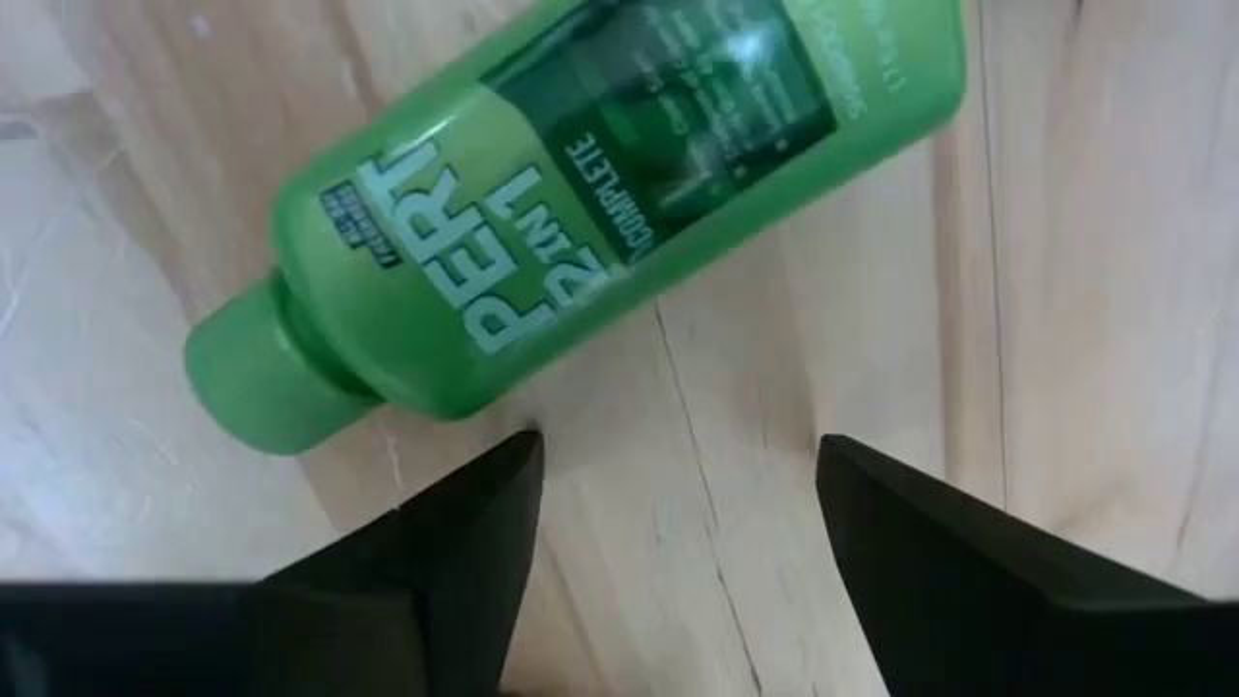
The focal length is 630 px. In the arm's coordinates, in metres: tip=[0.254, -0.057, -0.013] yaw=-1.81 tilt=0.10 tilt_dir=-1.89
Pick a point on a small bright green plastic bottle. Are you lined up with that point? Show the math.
Small bright green plastic bottle: at (583, 202)
Going straight down, the gripper lands at: (678, 447)
Error right in the image ≈ -0.017 m
Error up in the image ≈ 0.046 m
Image right, in the arm's axes = (cos(yaw), sin(yaw)) = (cos(-1.81), sin(-1.81)) = (-0.237, -0.972)
Image up, in the arm's axes = (-sin(yaw), cos(yaw)) = (0.972, -0.237)
Move = error right × image right + error up × image up = -0.017 × (-0.237, -0.972) + 0.046 × (0.972, -0.237) = (0.049, 0.006) m
New position = tip + move = (0.254, -0.057) + (0.049, 0.006) = (0.303, -0.051) m
Distance to move = √(0.049² + 0.006²) = 0.049 m
Lined up (within 0.02 m)? 0.049 ≥ 0.02, so no
